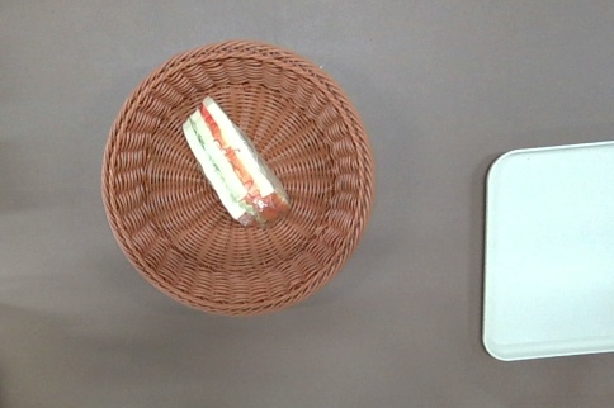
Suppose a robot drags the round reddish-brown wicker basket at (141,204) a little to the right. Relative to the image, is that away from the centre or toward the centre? toward the centre
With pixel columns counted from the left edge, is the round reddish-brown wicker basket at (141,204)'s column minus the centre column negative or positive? negative
